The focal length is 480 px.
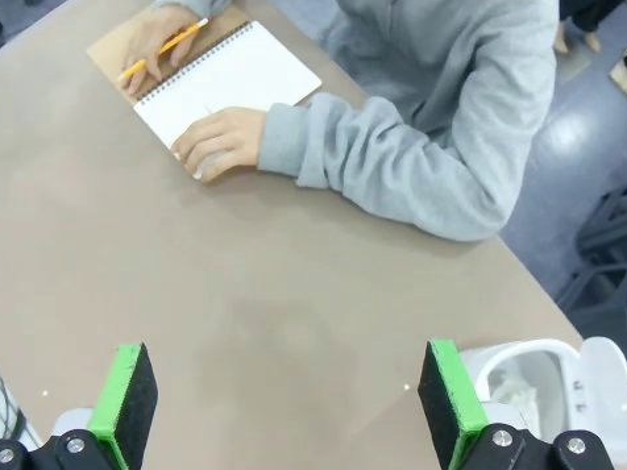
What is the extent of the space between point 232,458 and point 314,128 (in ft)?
1.233

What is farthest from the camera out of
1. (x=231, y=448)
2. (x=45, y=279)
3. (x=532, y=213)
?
(x=532, y=213)

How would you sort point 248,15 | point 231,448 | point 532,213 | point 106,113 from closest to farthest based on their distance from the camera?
point 231,448 → point 106,113 → point 248,15 → point 532,213

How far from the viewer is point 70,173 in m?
0.561

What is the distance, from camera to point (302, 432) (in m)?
0.500

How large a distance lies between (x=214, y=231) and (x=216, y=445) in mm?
246

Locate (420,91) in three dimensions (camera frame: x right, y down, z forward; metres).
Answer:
(0.172, -0.232, 0.739)

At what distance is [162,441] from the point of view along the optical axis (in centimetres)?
48.6

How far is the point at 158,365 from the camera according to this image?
508 mm

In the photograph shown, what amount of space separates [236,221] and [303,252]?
87mm

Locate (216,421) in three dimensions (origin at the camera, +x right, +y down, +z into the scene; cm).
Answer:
(-10.8, 20.6, 49.6)

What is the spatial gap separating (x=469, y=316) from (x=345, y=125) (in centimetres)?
26.7

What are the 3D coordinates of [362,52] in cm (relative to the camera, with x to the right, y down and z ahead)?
(8.6, -32.6, 81.1)

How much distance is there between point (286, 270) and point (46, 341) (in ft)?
0.997

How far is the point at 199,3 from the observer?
1.894ft

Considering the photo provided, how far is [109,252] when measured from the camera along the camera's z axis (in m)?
0.538

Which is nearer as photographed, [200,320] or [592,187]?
[200,320]

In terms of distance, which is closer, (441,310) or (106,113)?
(441,310)

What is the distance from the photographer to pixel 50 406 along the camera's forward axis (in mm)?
483

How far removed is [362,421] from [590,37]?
2.044 m

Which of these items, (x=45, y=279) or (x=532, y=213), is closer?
(x=45, y=279)

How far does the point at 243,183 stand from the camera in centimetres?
57.2

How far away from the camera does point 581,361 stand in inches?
15.68
